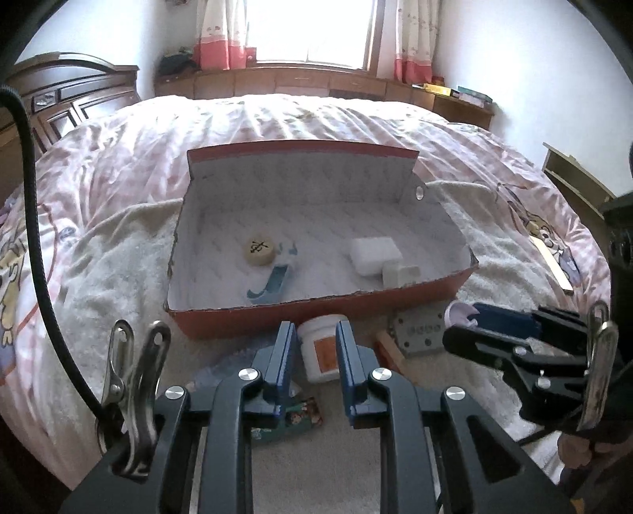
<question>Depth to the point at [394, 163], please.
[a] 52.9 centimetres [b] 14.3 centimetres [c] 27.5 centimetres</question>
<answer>[c] 27.5 centimetres</answer>
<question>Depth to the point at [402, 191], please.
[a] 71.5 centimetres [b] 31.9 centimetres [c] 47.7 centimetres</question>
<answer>[b] 31.9 centimetres</answer>
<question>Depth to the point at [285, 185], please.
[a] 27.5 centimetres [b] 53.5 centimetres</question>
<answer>[a] 27.5 centimetres</answer>
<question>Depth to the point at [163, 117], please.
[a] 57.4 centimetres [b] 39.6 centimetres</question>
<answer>[a] 57.4 centimetres</answer>
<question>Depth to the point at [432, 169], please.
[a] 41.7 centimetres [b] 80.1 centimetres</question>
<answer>[a] 41.7 centimetres</answer>
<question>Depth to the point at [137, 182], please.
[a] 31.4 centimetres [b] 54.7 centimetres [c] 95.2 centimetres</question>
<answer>[a] 31.4 centimetres</answer>
